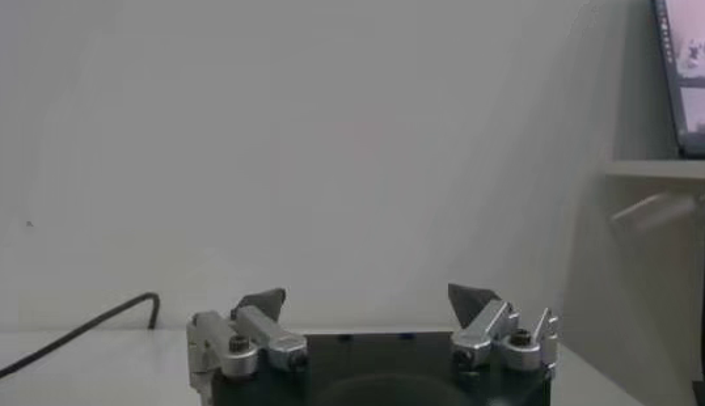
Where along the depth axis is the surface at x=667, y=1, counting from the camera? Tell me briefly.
524 millimetres, roughly.
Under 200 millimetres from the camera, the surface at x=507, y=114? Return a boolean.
false
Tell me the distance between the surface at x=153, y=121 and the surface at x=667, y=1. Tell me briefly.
Around 645 millimetres, point to point.
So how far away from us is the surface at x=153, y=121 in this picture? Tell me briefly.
Somewhere near 516 millimetres.
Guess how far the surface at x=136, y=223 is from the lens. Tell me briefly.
Looks like 525 millimetres.
